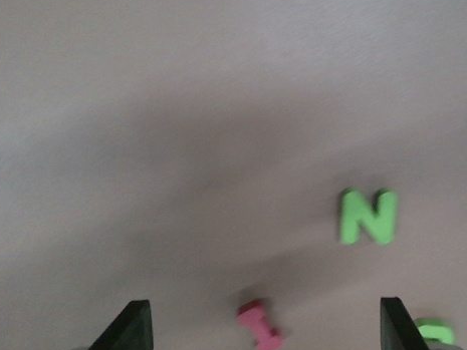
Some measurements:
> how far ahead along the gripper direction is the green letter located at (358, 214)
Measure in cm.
6.0 cm
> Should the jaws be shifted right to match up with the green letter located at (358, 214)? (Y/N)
Y
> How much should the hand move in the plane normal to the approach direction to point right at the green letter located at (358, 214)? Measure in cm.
right by 4.9 cm; up by 2.4 cm
